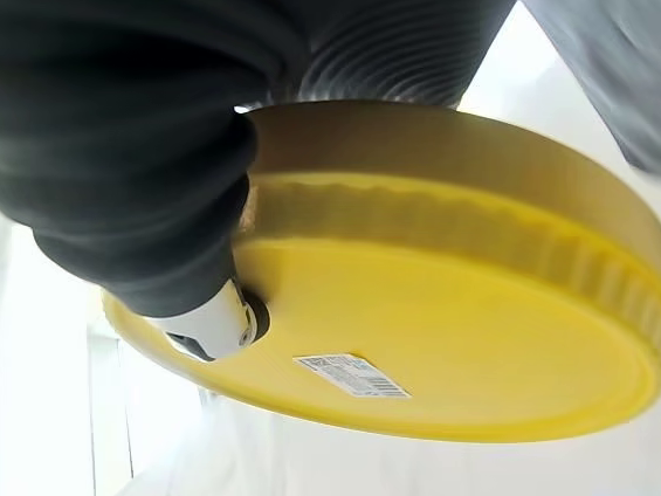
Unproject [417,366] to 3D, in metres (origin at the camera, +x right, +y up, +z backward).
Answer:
(0.036, -0.050, -0.151)

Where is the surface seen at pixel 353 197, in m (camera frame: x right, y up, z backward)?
(0.005, 0.011, -0.083)

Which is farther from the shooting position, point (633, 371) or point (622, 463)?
point (622, 463)

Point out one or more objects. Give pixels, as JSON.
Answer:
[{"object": "underside", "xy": [459, 349]}]

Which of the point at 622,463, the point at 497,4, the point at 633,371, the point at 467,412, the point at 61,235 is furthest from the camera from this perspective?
the point at 622,463

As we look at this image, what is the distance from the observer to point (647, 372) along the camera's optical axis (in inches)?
4.61

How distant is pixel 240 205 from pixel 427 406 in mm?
169

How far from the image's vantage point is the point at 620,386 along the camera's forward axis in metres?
0.132

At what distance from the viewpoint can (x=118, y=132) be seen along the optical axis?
0.044m

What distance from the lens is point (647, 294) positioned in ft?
0.328

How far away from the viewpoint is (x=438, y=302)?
4.19 inches

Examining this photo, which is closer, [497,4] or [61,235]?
[61,235]

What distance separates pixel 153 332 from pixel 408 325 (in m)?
0.114

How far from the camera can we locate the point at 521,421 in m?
0.187

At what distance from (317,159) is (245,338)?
0.056 meters

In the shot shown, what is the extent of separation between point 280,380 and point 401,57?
6.59 inches

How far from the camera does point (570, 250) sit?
0.089 m

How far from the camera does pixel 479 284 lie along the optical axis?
0.307ft
